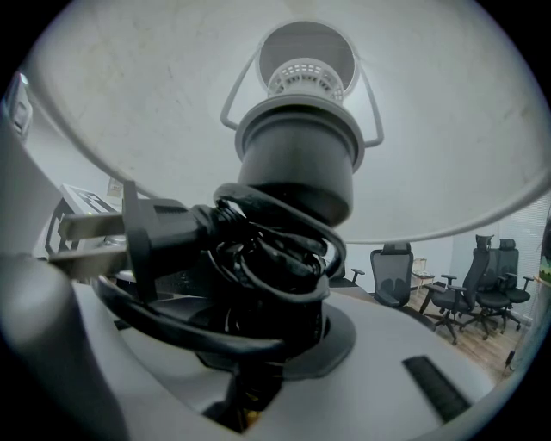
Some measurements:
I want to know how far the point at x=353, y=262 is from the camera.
1.86 m.
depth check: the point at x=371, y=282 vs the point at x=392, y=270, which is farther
The point at x=371, y=282.
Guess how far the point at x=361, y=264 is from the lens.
1.83 m.
